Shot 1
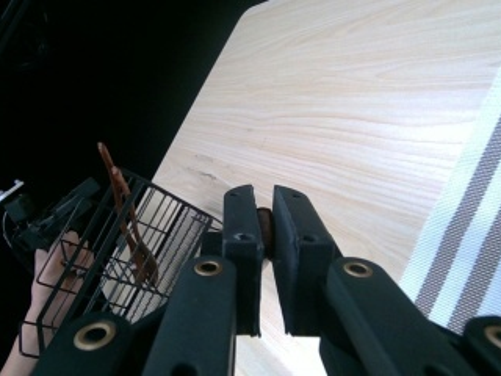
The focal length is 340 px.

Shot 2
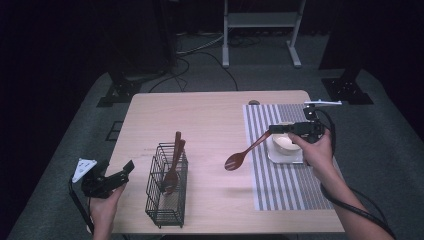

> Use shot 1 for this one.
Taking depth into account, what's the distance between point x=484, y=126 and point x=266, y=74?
About 316 millimeters, straight-line.
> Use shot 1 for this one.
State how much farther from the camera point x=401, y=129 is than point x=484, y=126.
About 47 millimeters.
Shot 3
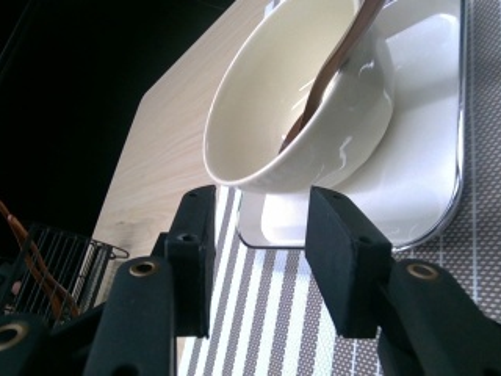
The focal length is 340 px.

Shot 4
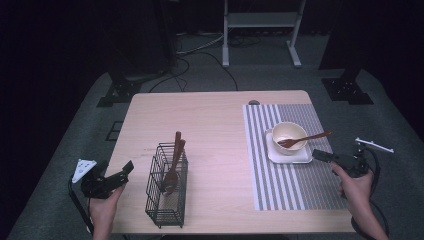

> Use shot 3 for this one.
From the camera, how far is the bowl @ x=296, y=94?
About 239 millimeters from the camera.
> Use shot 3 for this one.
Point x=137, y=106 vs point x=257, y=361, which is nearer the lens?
Looks like point x=257, y=361.
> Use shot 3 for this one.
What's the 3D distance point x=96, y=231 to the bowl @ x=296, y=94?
That's roughly 601 millimeters.
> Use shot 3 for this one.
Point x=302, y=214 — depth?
Maybe 225 millimeters.
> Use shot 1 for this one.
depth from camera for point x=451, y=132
About 273 millimeters.
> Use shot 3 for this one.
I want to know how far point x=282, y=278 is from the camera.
Roughly 222 millimeters.
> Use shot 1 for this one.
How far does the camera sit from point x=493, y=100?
Somewhere near 261 millimeters.
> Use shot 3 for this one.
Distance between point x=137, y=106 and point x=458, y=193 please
About 1393 millimeters apart.
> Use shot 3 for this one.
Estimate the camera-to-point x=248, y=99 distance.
Roughly 240 millimeters from the viewpoint.
